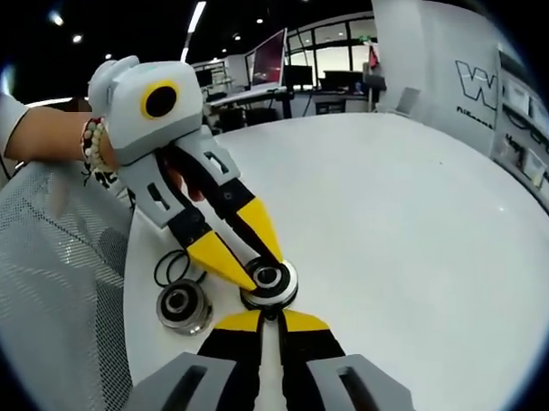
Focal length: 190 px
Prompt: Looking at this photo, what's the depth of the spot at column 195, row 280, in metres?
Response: 0.147 m

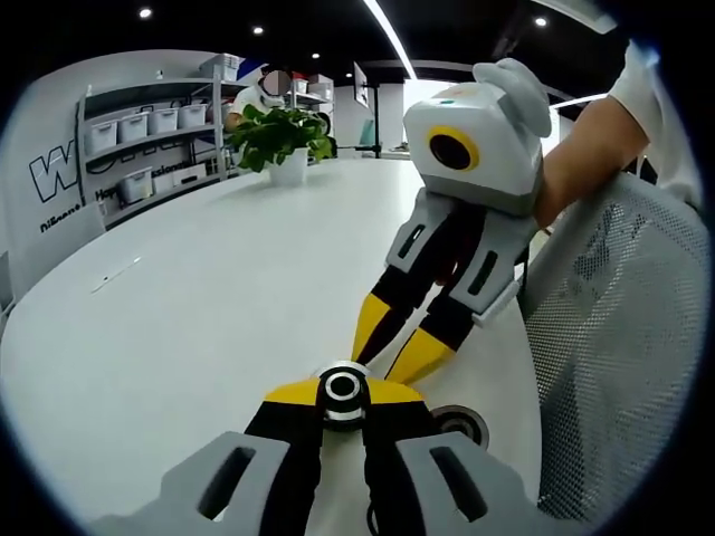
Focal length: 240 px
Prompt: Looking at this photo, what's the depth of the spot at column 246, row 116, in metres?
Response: 0.610 m

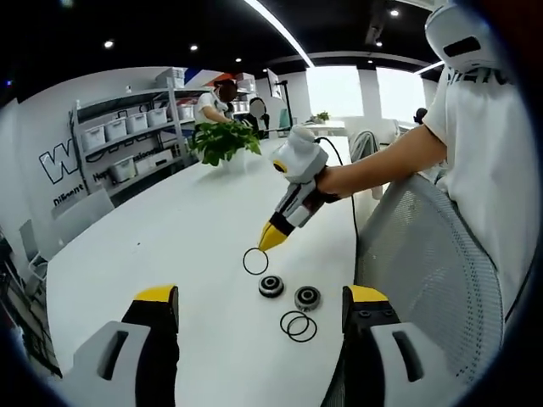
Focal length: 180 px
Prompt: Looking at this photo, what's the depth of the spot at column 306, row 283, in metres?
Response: 0.298 m

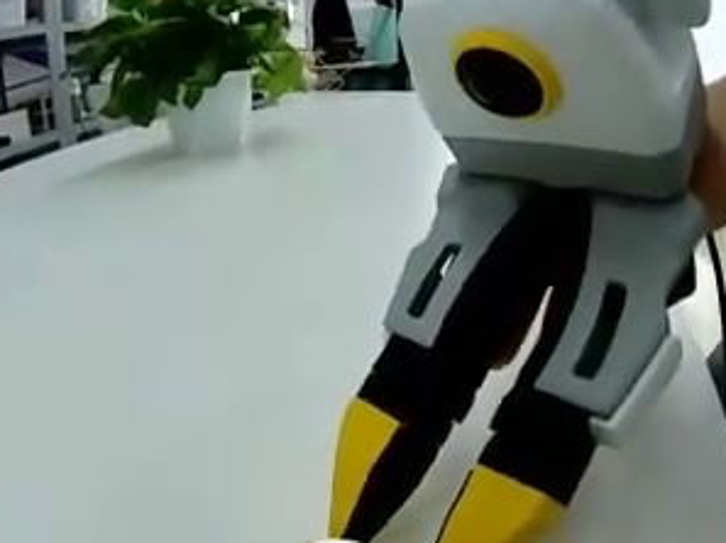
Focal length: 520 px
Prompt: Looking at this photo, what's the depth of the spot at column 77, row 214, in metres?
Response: 0.515 m

